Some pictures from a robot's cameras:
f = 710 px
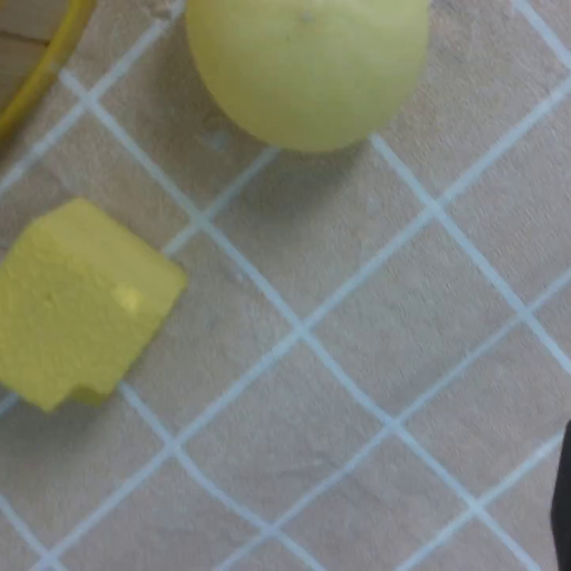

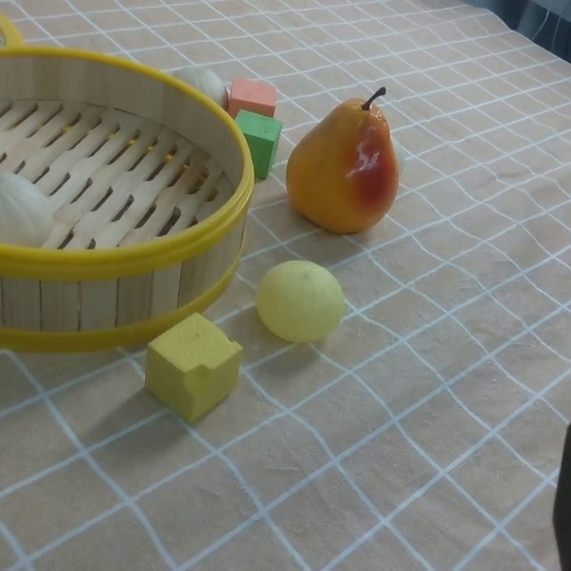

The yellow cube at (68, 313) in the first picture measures 0.04 m across.
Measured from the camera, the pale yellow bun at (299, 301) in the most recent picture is 0.42 m away.
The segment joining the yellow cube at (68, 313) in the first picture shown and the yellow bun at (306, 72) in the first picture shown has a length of 0.08 m.
